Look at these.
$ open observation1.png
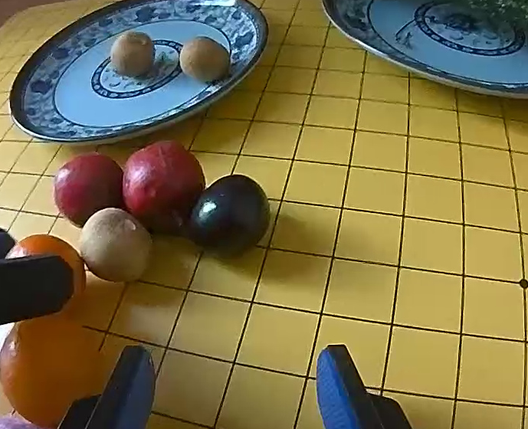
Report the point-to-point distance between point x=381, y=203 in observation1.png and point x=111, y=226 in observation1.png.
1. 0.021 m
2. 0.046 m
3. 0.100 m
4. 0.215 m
3
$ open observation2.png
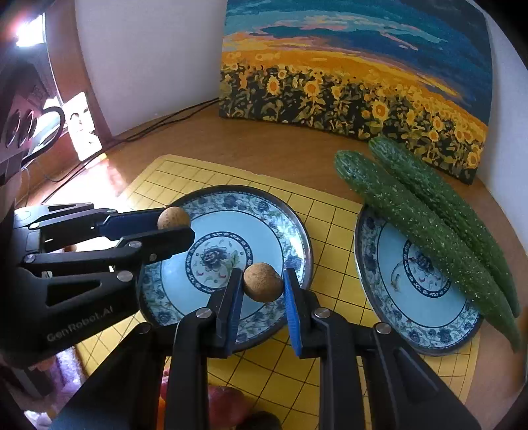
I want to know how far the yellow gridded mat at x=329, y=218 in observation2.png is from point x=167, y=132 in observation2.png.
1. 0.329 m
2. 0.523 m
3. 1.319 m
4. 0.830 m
1
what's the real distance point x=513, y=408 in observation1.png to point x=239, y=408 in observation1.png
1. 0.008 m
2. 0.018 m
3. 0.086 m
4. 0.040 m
3
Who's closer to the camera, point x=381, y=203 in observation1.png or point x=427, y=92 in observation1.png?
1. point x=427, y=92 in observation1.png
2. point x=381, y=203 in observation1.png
2
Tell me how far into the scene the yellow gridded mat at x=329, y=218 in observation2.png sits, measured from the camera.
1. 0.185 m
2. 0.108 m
1
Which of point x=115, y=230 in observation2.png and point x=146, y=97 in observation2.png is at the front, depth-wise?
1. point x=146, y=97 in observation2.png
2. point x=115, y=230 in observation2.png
2
